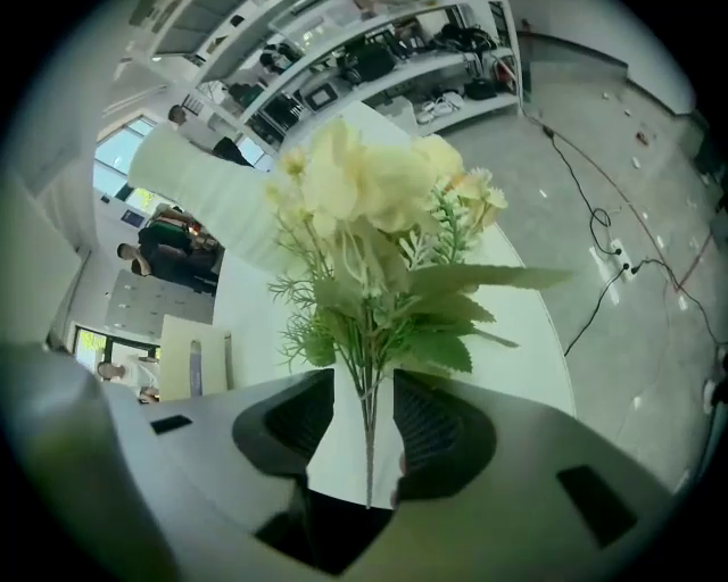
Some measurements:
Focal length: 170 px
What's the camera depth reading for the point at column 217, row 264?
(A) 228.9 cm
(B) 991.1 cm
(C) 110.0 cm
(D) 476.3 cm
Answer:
(A)
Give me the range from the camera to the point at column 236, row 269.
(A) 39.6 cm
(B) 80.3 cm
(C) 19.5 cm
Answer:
(A)
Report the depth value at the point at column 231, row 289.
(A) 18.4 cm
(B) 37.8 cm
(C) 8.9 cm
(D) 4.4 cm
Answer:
(B)
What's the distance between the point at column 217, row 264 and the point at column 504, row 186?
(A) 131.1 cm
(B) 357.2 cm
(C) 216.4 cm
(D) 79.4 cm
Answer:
(B)
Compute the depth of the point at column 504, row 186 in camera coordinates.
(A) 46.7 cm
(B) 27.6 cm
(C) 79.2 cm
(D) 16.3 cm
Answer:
(C)
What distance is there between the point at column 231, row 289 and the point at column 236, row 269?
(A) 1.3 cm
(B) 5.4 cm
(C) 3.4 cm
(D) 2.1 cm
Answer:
(B)
